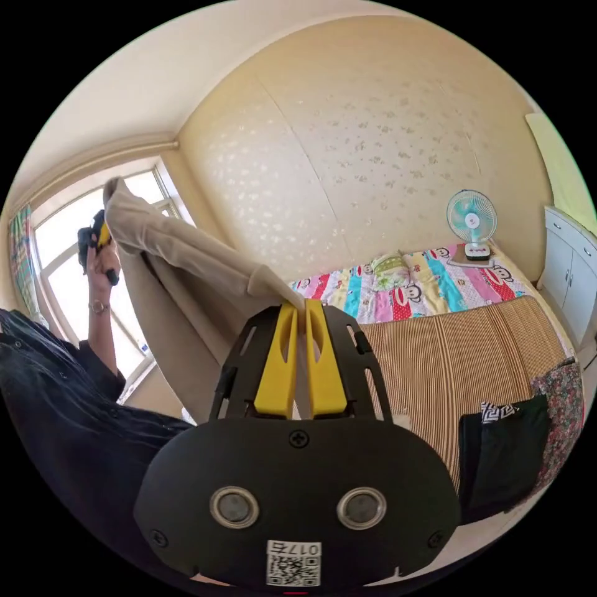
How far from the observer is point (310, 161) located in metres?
1.019

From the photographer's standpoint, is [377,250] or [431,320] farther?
[377,250]

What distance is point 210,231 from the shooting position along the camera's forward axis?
1617 mm

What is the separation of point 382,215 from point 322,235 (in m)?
0.496

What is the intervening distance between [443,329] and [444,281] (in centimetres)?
36.3

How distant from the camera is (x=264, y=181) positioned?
1233 mm

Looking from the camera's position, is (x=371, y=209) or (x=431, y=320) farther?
(x=371, y=209)

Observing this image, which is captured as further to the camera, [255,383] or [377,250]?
[377,250]

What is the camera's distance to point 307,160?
102.0 centimetres

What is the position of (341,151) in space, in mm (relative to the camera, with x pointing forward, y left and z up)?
(899, -288, 1048)

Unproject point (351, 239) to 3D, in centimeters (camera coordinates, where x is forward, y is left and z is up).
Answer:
(127.4, -40.7, 51.3)

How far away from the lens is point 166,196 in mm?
1347

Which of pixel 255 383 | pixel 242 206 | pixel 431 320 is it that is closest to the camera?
pixel 255 383

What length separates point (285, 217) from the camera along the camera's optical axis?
137.6 centimetres

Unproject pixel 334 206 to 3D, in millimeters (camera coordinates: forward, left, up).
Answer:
(1174, -264, 733)

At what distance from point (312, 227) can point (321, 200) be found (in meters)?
0.232

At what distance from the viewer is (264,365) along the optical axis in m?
0.074

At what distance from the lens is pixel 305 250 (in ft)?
4.926

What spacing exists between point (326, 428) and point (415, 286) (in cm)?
103.5

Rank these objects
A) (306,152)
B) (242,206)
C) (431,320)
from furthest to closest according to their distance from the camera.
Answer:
(242,206)
(306,152)
(431,320)

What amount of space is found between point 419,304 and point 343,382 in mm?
898

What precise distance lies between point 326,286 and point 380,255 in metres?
0.498

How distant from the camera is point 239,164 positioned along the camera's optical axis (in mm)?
1189
